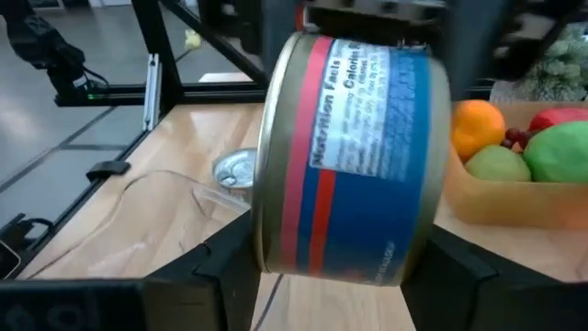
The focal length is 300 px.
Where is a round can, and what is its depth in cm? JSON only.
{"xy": [354, 145], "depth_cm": 7.0}
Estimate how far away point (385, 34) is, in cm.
12.7
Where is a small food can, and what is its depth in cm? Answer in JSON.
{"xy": [233, 165], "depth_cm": 38.2}
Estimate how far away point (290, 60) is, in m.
0.077
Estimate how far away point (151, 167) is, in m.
0.454
